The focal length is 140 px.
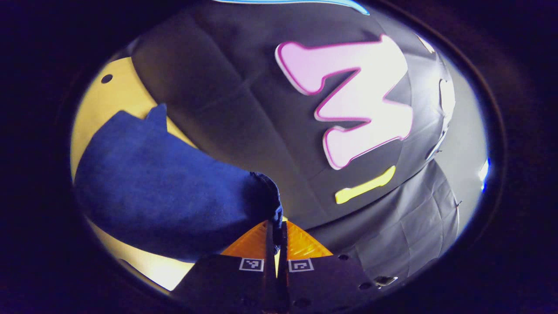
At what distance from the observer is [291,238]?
0.094 m

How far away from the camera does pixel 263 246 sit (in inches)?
3.08

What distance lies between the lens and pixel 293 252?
7.3 cm

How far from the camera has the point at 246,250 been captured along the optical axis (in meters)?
0.071

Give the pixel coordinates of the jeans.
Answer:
(165,196)

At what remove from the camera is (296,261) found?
0.190ft
